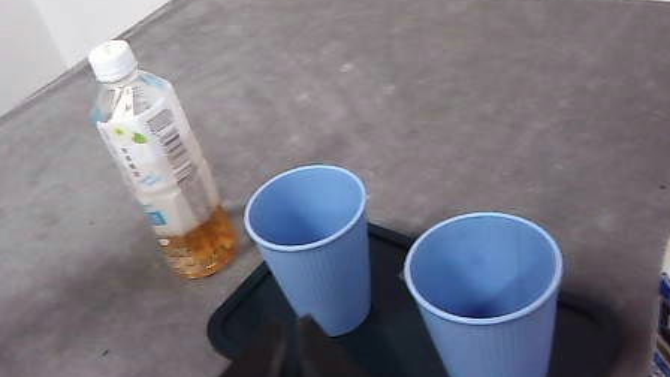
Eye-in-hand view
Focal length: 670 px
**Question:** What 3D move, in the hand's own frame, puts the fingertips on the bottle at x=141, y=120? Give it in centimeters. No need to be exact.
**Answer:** The fingertips will meet the bottle at x=141, y=120 after a gripper-frame move of 10 centimeters to the left, 6 centimeters down and 35 centimeters forward.

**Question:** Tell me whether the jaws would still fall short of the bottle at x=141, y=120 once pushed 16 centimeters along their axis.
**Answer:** yes

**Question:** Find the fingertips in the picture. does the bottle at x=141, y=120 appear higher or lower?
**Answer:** In the picture, the bottle at x=141, y=120 appears higher than the fingertips.

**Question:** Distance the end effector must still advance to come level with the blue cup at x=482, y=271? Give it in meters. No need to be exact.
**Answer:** 0.27 meters ahead.

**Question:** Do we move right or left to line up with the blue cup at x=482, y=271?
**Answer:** The answer is right.

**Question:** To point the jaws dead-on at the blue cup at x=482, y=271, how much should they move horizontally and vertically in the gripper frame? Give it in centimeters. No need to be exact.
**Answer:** Aligning the claw with the blue cup at x=482, y=271 in the gripper's own frame takes 12 centimeters to the right and 14 centimeters down.

